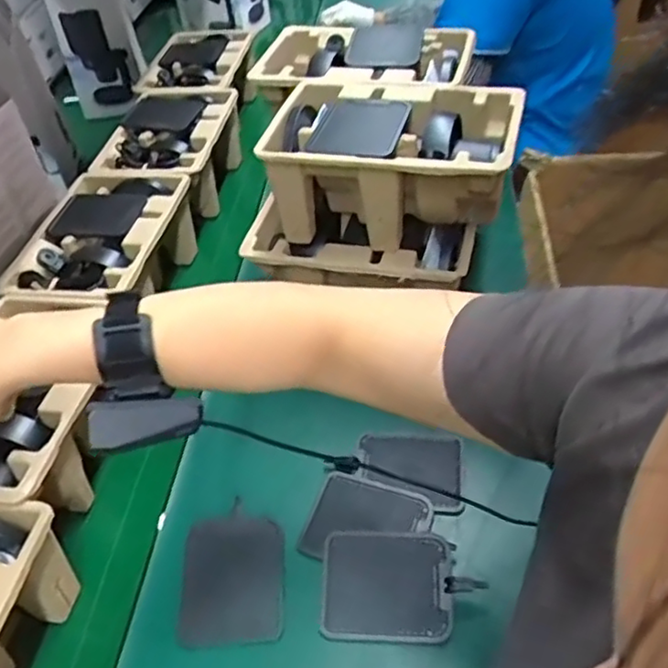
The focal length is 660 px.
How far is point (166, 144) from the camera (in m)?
0.87
